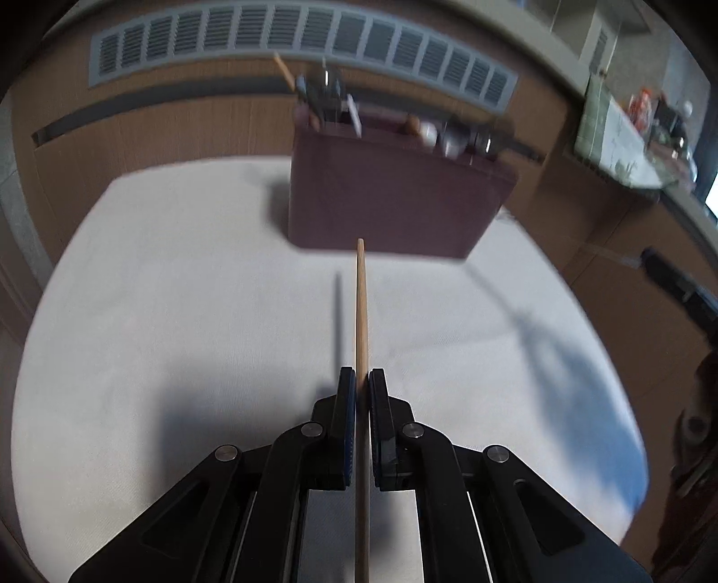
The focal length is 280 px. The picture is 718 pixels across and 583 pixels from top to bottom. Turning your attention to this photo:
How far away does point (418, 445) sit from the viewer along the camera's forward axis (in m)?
0.071

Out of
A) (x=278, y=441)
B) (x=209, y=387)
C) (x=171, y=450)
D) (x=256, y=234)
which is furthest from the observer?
(x=256, y=234)

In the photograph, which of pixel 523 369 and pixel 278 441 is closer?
pixel 278 441

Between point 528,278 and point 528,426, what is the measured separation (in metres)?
0.187

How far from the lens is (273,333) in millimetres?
164

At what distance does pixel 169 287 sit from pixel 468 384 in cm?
22.1

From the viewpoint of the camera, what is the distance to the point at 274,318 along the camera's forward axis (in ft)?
0.561

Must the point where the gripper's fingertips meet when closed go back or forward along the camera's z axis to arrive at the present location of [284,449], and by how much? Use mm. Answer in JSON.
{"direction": "back", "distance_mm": 62}

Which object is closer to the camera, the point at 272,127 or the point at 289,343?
the point at 289,343

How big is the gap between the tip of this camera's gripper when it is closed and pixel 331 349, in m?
0.041

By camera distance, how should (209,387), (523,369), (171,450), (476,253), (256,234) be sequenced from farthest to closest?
(476,253) > (256,234) > (523,369) > (209,387) > (171,450)

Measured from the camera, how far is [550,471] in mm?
137

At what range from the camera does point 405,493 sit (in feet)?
0.393

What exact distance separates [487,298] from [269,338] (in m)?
0.189

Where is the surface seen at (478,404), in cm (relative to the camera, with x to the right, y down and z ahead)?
(7.9, 6.8, 16.4)

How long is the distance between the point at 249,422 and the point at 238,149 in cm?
32.3

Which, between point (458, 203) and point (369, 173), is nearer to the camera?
point (369, 173)

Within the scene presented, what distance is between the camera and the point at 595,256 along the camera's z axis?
1.997 feet

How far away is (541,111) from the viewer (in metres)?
0.309

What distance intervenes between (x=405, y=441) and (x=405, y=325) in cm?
12.3

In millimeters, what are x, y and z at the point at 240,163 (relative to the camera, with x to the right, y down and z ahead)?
(-151, -176, 292)

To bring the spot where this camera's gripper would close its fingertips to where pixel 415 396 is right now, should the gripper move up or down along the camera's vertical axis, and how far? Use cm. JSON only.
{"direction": "down", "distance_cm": 2.2}

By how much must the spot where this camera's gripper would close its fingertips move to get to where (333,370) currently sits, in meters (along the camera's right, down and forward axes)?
(-0.015, 0.005, 0.028)

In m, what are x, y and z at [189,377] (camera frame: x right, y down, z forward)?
(-0.097, 0.042, 0.131)

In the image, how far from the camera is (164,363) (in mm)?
130

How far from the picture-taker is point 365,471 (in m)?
0.098
